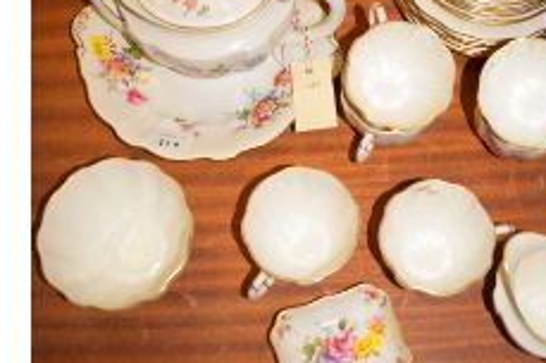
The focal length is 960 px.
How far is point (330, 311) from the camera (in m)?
0.770
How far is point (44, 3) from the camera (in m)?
0.943
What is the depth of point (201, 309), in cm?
79.0
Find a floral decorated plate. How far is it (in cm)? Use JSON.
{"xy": [182, 99], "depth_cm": 83.7}
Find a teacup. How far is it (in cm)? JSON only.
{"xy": [394, 82], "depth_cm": 83.4}
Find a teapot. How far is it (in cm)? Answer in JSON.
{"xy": [206, 1], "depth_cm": 74.9}
